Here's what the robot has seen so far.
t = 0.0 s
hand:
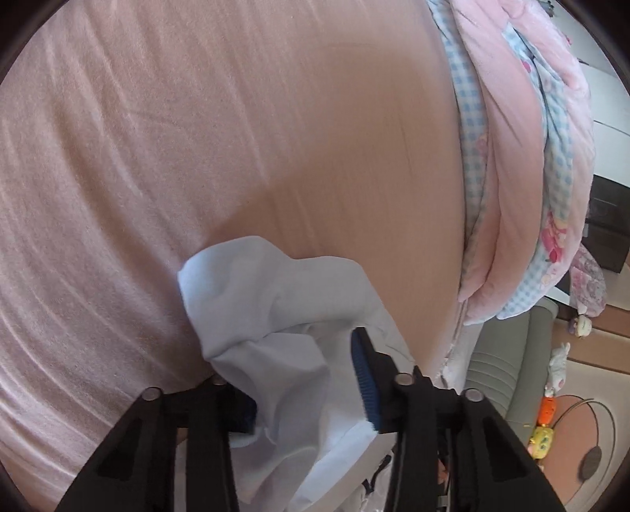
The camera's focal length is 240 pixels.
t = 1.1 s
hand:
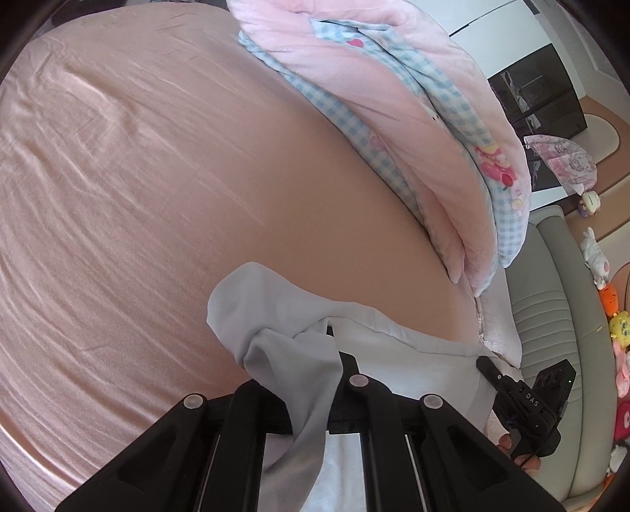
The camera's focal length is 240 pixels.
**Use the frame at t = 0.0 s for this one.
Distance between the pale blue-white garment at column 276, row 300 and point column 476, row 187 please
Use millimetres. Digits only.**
535

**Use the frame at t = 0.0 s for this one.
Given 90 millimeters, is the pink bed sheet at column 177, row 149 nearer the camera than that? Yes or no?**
Yes

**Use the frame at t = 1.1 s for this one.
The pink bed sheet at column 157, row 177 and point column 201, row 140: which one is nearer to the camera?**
pink bed sheet at column 157, row 177

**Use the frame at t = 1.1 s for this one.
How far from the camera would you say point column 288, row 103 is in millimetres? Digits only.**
383

